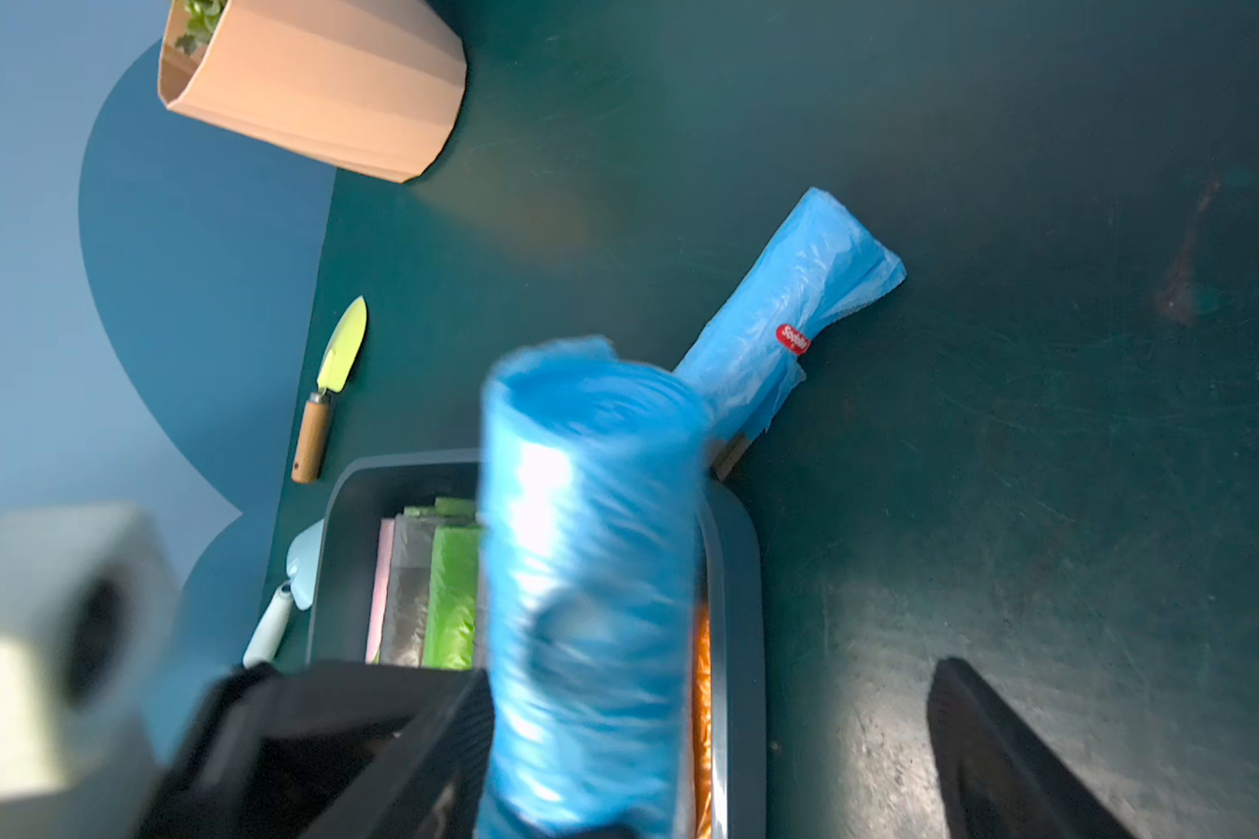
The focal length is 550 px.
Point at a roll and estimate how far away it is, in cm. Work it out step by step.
Pixel: (590, 577)
Edge pixels: (486, 619), (693, 626)
Span in the image = √((693 - 486)² + (626 - 619)²) = 207 px
Real span ≈ 4.5 cm
Depth = focal length × real span / span in the image = 550 × 4.5 / 207 = 12.0 cm
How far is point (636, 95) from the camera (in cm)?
40.4
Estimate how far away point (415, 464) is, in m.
0.362
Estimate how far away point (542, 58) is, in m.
0.477
